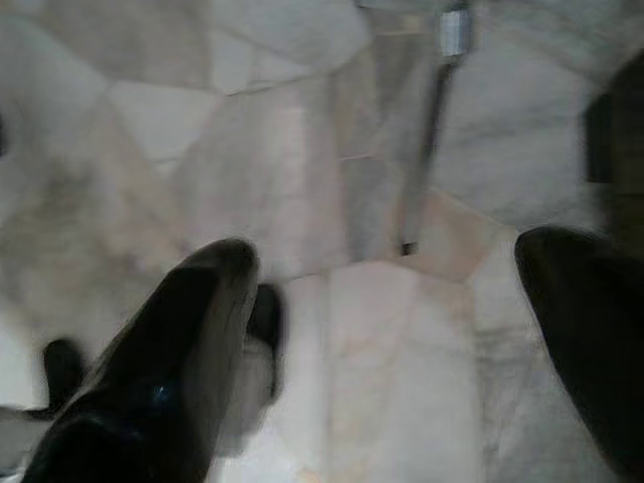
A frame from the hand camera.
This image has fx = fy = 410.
* **further back: the glossy marble floor near [332, 201] or pixel [18, 83]:** pixel [18, 83]
* **pixel [554, 218] / the glossy marble floor near [332, 201] distance:** 0.372 m
* **pixel [525, 286] or pixel [326, 178] farther away:** pixel [326, 178]
* **pixel [189, 244] distance from viewpoint:** 0.635 m
